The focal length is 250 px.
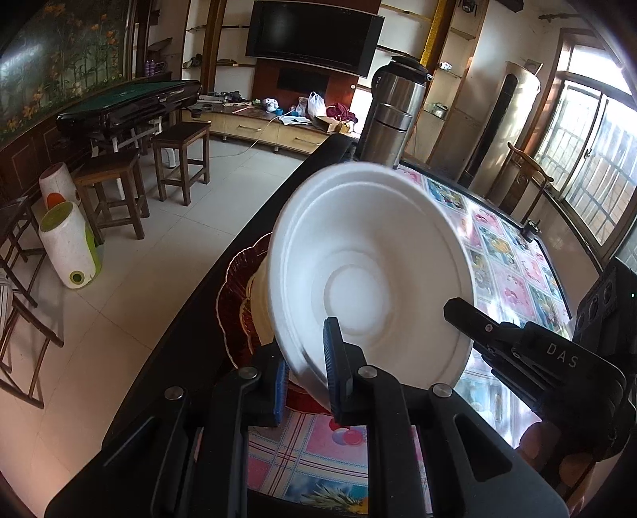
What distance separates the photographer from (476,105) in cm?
154.6

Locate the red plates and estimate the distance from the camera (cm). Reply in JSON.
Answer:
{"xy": [235, 295], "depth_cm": 21.2}

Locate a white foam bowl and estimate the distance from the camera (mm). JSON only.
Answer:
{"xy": [370, 279], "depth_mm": 163}

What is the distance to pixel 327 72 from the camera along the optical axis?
1869mm

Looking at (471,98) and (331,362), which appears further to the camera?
(471,98)

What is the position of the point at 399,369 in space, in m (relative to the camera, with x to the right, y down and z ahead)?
(0.062, 0.071, 0.143)

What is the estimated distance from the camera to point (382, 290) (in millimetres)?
165

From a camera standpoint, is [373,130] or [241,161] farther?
[241,161]

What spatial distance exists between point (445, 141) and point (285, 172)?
1.59 meters

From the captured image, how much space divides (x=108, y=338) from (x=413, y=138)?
2804 millimetres

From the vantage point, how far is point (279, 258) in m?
0.10

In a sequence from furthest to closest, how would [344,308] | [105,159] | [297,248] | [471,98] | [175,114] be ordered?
[175,114] → [471,98] → [105,159] → [344,308] → [297,248]

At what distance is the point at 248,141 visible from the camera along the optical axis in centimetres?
225.5

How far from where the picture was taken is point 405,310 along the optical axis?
16.4 cm

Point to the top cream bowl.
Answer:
[259, 303]

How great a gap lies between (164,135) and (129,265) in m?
0.81

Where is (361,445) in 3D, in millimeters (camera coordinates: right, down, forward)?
(52, 172, 177)

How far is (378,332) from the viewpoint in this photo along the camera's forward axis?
15.8 centimetres

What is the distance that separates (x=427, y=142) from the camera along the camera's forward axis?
1.99 metres

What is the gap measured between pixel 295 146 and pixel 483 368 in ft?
7.42
